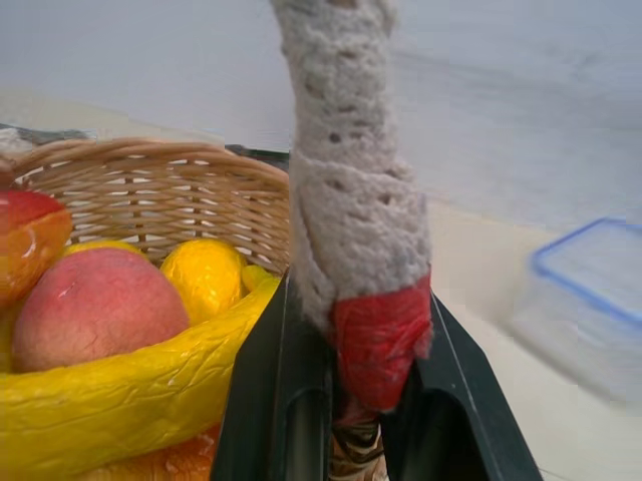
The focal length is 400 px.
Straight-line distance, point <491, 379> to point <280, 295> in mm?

37

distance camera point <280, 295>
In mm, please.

71

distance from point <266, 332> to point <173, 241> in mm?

188

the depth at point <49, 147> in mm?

198

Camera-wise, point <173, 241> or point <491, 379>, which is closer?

point <491, 379>

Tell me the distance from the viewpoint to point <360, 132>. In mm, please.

59

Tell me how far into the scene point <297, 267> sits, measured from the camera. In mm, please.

66

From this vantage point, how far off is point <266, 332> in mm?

65

